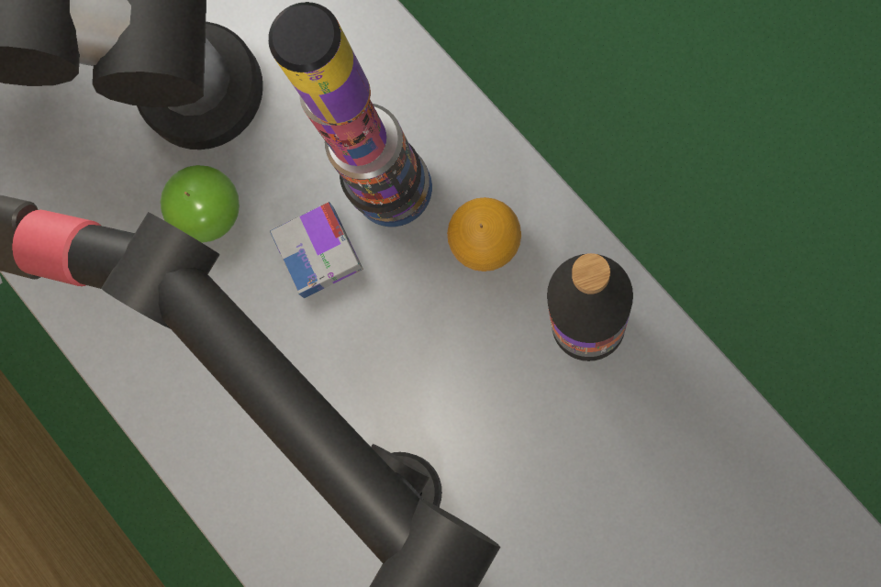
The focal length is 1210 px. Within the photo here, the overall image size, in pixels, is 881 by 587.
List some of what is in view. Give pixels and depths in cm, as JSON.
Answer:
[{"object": "box", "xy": [316, 249], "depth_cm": 127.3}, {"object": "can", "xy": [319, 62], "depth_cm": 85.9}]

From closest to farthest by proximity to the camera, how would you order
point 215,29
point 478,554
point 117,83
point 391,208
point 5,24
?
point 478,554 < point 5,24 < point 117,83 < point 391,208 < point 215,29

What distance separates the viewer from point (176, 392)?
4.240ft

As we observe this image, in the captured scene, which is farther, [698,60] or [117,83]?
[698,60]

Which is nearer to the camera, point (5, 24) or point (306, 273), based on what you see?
point (5, 24)

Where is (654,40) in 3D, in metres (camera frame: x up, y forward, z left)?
(0.461, 2.205, -0.391)

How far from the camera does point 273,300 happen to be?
1297 millimetres

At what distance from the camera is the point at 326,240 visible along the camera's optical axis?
4.176 ft

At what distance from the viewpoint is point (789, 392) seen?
207.5 centimetres

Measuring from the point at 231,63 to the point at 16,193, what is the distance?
0.29 m

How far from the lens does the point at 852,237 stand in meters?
2.11

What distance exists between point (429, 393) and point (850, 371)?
1.08 m

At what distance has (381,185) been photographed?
1155 mm

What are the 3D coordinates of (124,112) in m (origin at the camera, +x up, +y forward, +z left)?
(0.203, 1.352, 0.353)

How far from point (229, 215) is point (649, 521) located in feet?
1.75

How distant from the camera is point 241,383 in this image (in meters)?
0.84

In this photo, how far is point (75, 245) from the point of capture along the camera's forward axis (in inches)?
35.90

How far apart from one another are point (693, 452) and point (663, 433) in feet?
0.12
